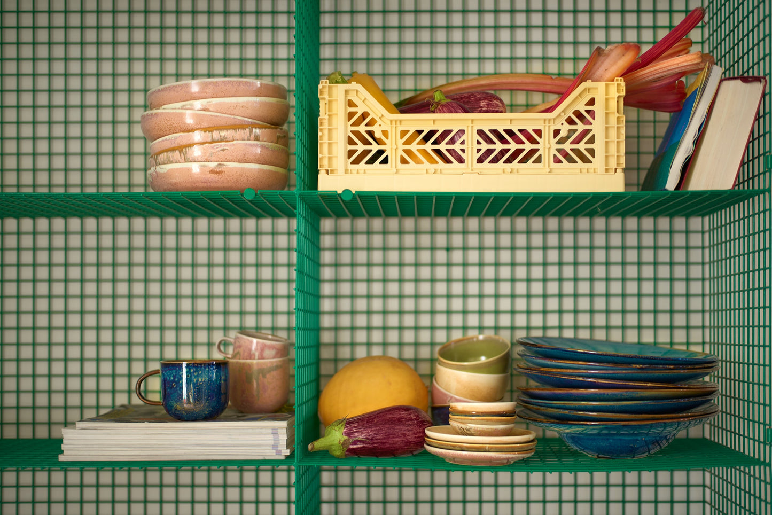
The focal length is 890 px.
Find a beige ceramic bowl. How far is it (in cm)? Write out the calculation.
Location: (222, 136)
Endpoints: (150, 143), (289, 133)
Size in the image = sqrt((289 - 150)^2 + (143 - 133)^2) = 139 px
True size: about 17.7 cm
Distance = focal length * true size / size in the image = 890 * 17.7 / 139 = 113.3 cm
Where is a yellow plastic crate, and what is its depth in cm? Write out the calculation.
Location: (473, 146)
Endpoints: (320, 146), (624, 146)
Size in the image = 624 - 320 = 304 px
True size: about 37.8 cm
Distance = focal length * true size / size in the image = 890 * 37.8 / 304 = 110.7 cm
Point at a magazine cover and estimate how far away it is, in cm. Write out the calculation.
Location: (163, 418)
Endpoints: (75, 424), (294, 416)
Size in the image = sqrt((294 - 75)^2 + (424 - 416)^2) = 219 px
True size: about 28.2 cm
Distance = focal length * true size / size in the image = 890 * 28.2 / 219 = 114.6 cm
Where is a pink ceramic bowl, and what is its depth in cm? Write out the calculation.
Location: (213, 90)
Endpoints: (147, 94), (285, 86)
Size in the image = sqrt((285 - 147)^2 + (94 - 86)^2) = 138 px
True size: about 17.5 cm
Distance = focal length * true size / size in the image = 890 * 17.5 / 138 = 112.9 cm
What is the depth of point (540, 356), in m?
1.120
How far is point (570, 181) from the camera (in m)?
1.101
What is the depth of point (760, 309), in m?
1.145
